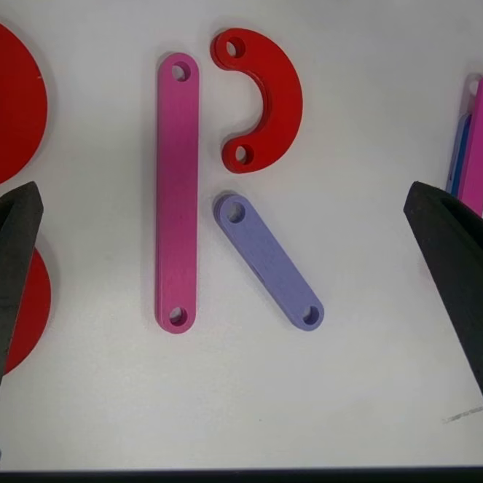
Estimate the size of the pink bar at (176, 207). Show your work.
Actual span ≈ 13.0 cm
Opposite edges: (175, 333), (178, 53)
Apparent span = √((178 - 175)² + (333 - 53)²) = 280 px
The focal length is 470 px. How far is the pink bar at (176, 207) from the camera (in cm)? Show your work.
Depth = focal length · actual span / apparent span = 470 · 13.0 / 280 = 21.8 cm
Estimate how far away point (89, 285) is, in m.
0.212
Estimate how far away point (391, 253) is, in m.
0.274
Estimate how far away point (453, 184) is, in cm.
28.2
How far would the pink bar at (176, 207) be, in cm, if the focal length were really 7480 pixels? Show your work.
Depth = focal length · actual span / apparent span = 7480 · 13.0 / 280 = 347.3 cm
